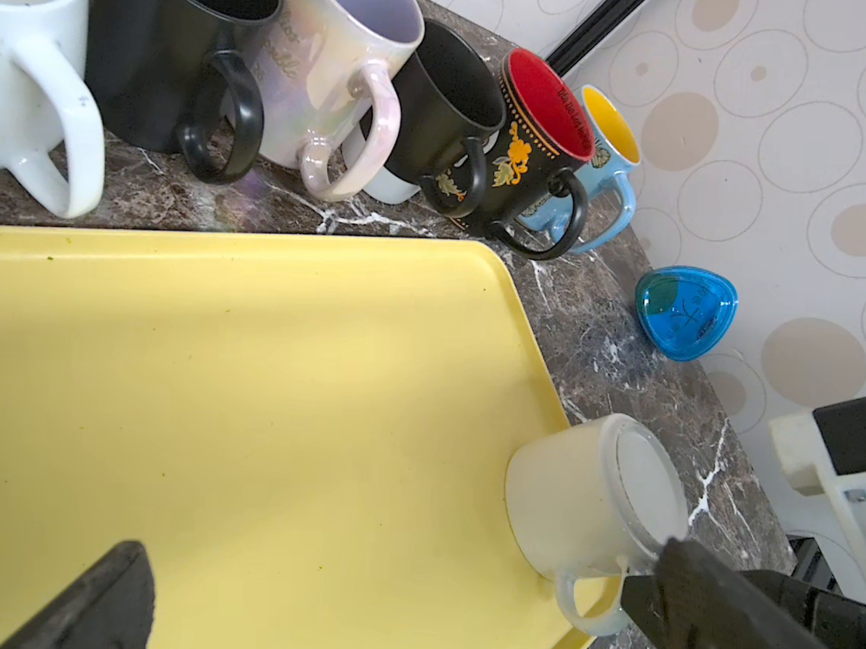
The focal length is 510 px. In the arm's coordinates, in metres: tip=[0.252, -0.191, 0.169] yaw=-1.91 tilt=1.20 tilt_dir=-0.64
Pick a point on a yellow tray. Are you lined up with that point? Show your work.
Yellow tray: pixel (258, 404)
Where the gripper would land if lowered straight down: (149, 637)
Offset right in the image ~ 0.027 m
Offset up in the image ~ 0.095 m
Image right, in the arm's axes = (cos(yaw), sin(yaw)) = (cos(-1.91), sin(-1.91)) = (-0.333, -0.943)
Image up, in the arm's axes = (-sin(yaw), cos(yaw)) = (0.943, -0.333)
Move = offset right * image right + offset up * image up = 0.027 * (-0.333, -0.943) + 0.095 * (0.943, -0.333) = (0.081, -0.057) m
New position = tip + move = (0.252, -0.191) + (0.081, -0.057) = (0.333, -0.248) m
Distance to move = sqrt(0.081**2 + (-0.057)**2) = 0.099 m
Lined up (within 0.02 m)? 0.099 >= 0.02, so no
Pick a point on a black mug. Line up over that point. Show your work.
Black mug: pixel (208, 29)
Where the gripper would land if lowered straight down: (149, 637)
Offset right in the image ~ -0.060 m (measured in the arm's xy plane; from this camera angle, the point appears right of the landing spot)
Offset up in the image ~ 0.212 m
Image right, in the arm's axes = (cos(yaw), sin(yaw)) = (cos(-1.91), sin(-1.91)) = (-0.333, -0.943)
Image up, in the arm's axes = (-sin(yaw), cos(yaw)) = (0.943, -0.333)
Move = offset right * image right + offset up * image up = -0.060 * (-0.333, -0.943) + 0.212 * (0.943, -0.333) = (0.220, -0.014) m
New position = tip + move = (0.252, -0.191) + (0.220, -0.014) = (0.472, -0.205) m
Distance to move = sqrt(0.220**2 + (-0.014)**2) = 0.220 m
Lined up before moving (within 0.02 m)? 0.220 >= 0.02, so no
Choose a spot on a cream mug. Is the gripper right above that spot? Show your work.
Cream mug: pixel (345, 32)
Where the gripper would land if lowered straight down: (149, 637)
Offset right in the image ~ -0.002 m
Offset up in the image ~ 0.242 m
Image right, in the arm's axes = (cos(yaw), sin(yaw)) = (cos(-1.91), sin(-1.91)) = (-0.333, -0.943)
Image up, in the arm's axes = (-sin(yaw), cos(yaw)) = (0.943, -0.333)
Move = offset right * image right + offset up * image up = -0.002 * (-0.333, -0.943) + 0.242 * (0.943, -0.333) = (0.229, -0.079) m
New position = tip + move = (0.252, -0.191) + (0.229, -0.079) = (0.481, -0.270) m
Distance to move = sqrt(0.229**2 + (-0.079)**2) = 0.242 m
Lined up (within 0.02 m)? 0.242 >= 0.02, so no
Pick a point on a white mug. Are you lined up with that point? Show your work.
White mug: pixel (594, 489)
Where the gripper would land if lowered straight down: (149, 637)
Offset right in the image ~ 0.202 m
Offset up in the image ~ 0.068 m
Image right, in the arm's axes = (cos(yaw), sin(yaw)) = (cos(-1.91), sin(-1.91)) = (-0.333, -0.943)
Image up, in the arm's axes = (-sin(yaw), cos(yaw)) = (0.943, -0.333)
Move = offset right * image right + offset up * image up = 0.202 * (-0.333, -0.943) + 0.068 * (0.943, -0.333) = (-0.003, -0.213) m
New position = tip + move = (0.252, -0.191) + (-0.003, -0.213) = (0.249, -0.404) m
Distance to move = sqrt((-0.003)**2 + (-0.213)**2) = 0.213 m
Lined up (within 0.02 m)? 0.213 >= 0.02, so no
